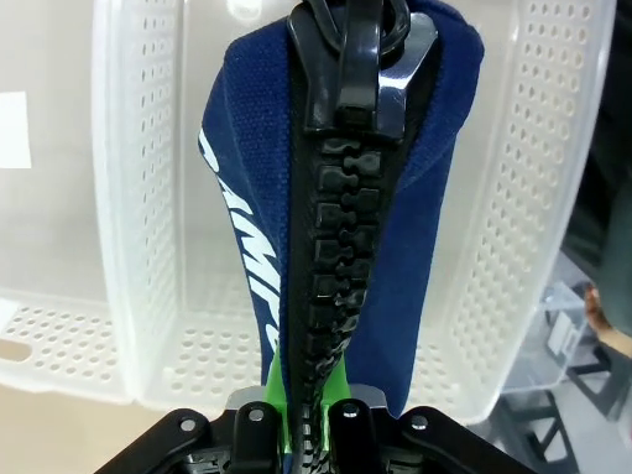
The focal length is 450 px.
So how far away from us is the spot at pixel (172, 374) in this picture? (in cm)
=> 25.2 centimeters.
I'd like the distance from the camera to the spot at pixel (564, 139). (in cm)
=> 19.0 centimeters.
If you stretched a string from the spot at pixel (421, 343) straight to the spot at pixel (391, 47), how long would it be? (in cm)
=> 24.6 centimeters.
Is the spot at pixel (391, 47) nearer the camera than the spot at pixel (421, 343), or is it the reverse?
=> The spot at pixel (391, 47).
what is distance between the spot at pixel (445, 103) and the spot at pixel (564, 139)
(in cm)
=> 13.4 centimeters.
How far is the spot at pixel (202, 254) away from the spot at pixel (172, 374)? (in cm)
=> 7.7 centimeters.
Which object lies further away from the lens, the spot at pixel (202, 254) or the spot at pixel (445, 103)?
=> The spot at pixel (202, 254).
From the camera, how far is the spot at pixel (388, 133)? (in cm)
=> 8.5 centimeters.
